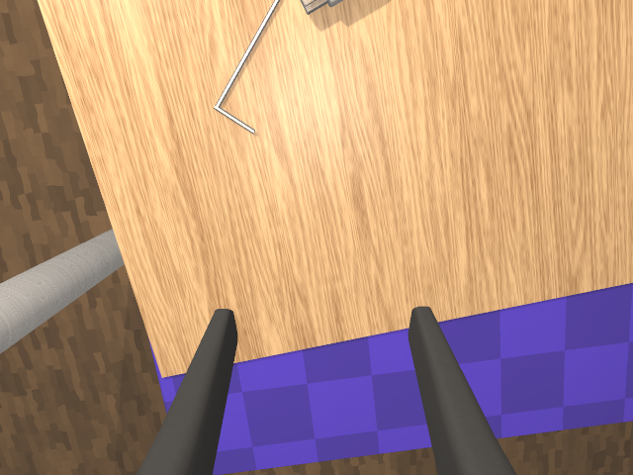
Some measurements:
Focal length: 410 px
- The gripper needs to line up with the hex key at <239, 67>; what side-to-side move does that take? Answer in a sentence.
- The side-to-side move that centers the gripper on the hex key at <239, 67> is 5.2 cm left.
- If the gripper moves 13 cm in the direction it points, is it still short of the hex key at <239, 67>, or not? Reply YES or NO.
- YES
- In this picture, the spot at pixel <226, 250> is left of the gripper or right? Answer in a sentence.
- Compared with the jaws, the spot at pixel <226, 250> is off to the left.
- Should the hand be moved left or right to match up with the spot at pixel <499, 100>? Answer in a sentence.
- Compared with the jaws, the spot at pixel <499, 100> is off to the right.
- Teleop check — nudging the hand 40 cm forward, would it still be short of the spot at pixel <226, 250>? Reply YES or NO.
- NO
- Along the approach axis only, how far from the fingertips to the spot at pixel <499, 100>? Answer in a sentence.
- Along the tool axis, the spot at pixel <499, 100> sits beyond the tool tip by 21.3 cm.
